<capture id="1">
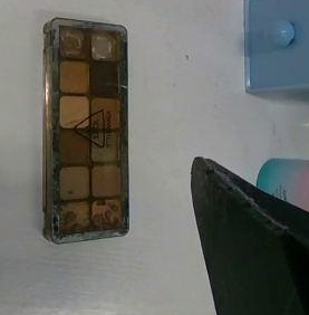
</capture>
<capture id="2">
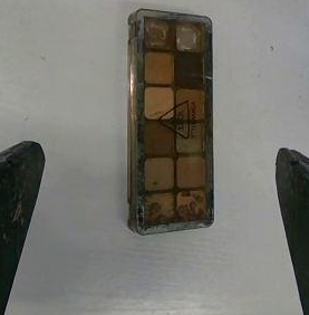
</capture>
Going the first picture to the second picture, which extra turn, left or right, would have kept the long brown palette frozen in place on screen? right
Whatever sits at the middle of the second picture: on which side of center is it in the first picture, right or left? left
